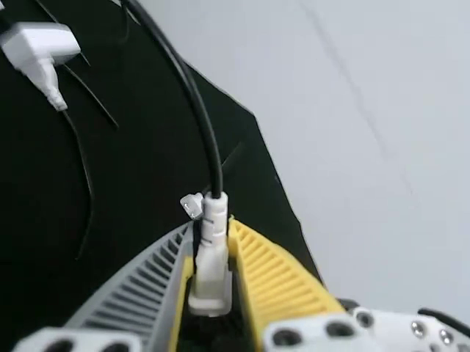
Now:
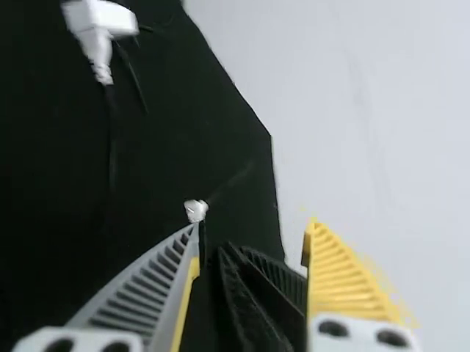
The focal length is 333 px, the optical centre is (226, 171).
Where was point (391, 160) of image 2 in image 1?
[400, 79]
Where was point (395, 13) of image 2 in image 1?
out of view
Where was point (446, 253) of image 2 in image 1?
out of view
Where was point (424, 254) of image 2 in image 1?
[458, 167]
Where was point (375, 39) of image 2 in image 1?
out of view
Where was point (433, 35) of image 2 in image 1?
out of view
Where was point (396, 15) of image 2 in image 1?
out of view
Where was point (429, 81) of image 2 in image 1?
out of view
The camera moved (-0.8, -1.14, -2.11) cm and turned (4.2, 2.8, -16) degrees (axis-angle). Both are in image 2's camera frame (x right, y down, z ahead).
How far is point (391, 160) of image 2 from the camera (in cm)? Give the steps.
Same point in image 1: (400, 79)
Lens distortion: small
Without the rotation = (400, 79) rotated by (-4.2, -2.8, 16) degrees = (392, 153)
Shift in y = 153 - 160 = -7 px, too small to triangulate
Depth ≈ 65.3 cm
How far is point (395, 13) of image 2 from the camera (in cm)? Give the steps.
Same point in image 1: out of view, so can't triangulate
Depth ≈ 69.7 cm
